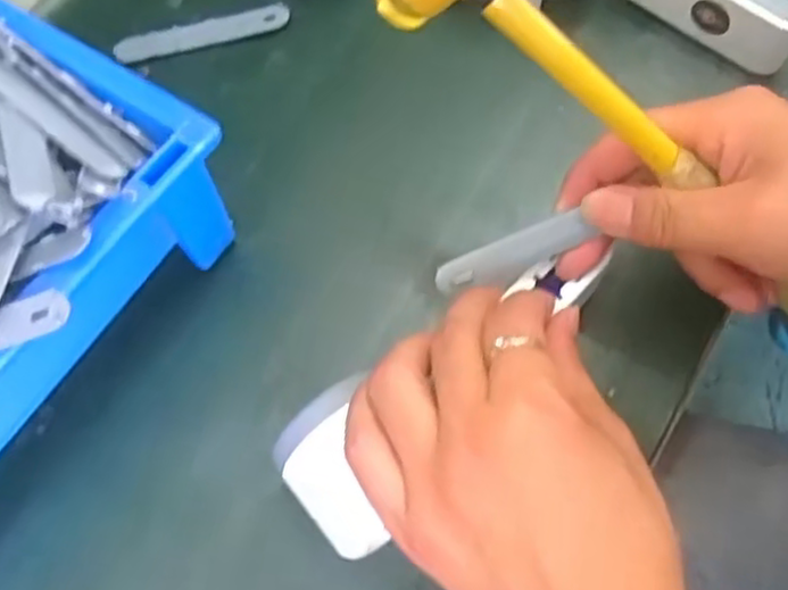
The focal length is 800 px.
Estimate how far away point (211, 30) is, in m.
0.443
